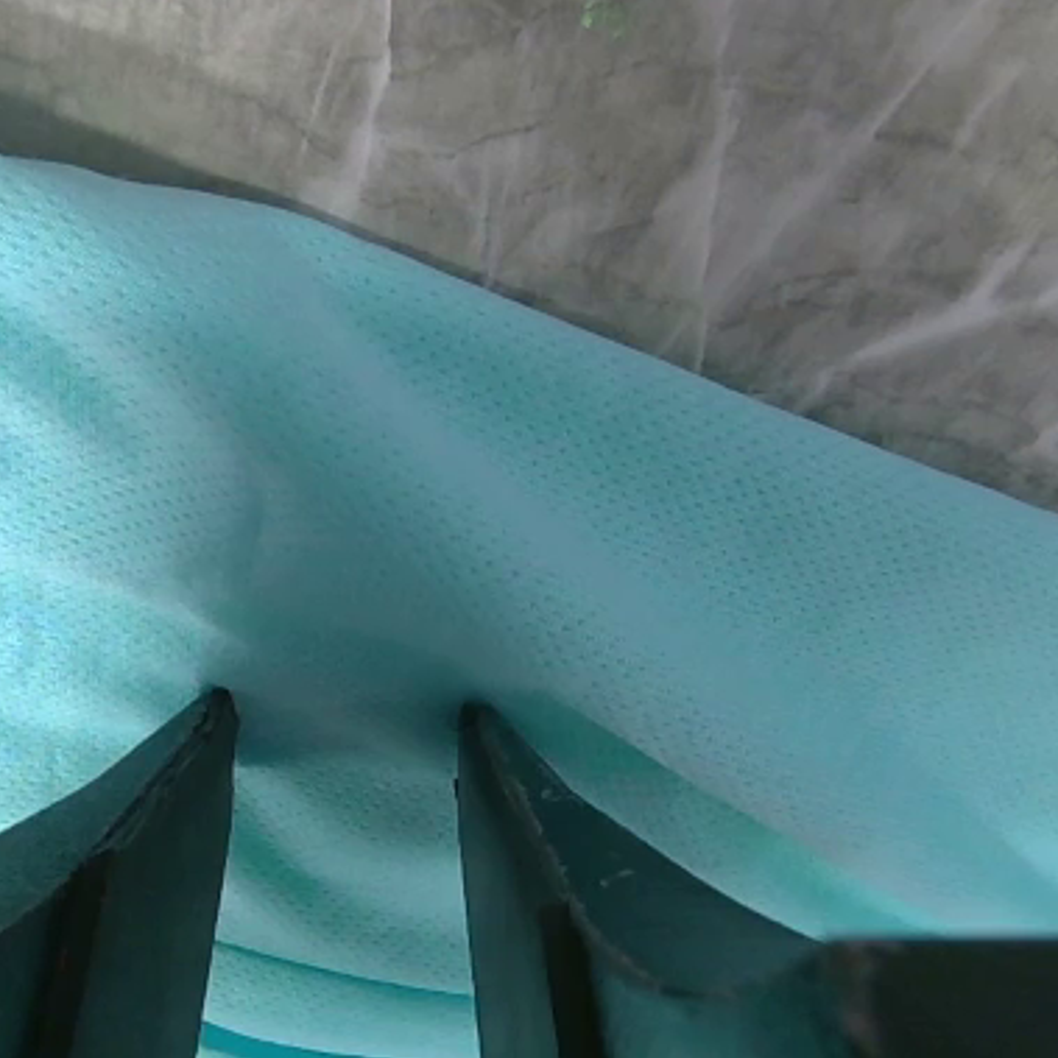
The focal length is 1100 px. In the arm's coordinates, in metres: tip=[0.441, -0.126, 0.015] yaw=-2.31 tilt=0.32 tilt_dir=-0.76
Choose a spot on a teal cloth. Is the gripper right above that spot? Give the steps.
Teal cloth: at (90, 448)
Where the gripper would land: (343, 719)
Gap right in the image: about -0.029 m
Gap up in the image: about 0.041 m
Image right, in the arm's axes = (cos(yaw), sin(yaw)) = (cos(-2.31), sin(-2.31)) = (-0.674, -0.739)
Image up, in the arm's axes = (-sin(yaw), cos(yaw)) = (0.739, -0.674)
Move = gap right * image right + gap up * image up = -0.029 * (-0.674, -0.739) + 0.041 * (0.739, -0.674) = (0.050, -0.006) m
Target = tip + move = (0.441, -0.126) + (0.050, -0.006) = (0.491, -0.132) m
Length of the move = sqrt(0.050^2 + (-0.006)^2) = 0.050 m
Lined up (within 0.02 m)? 0.050 >= 0.02, so no
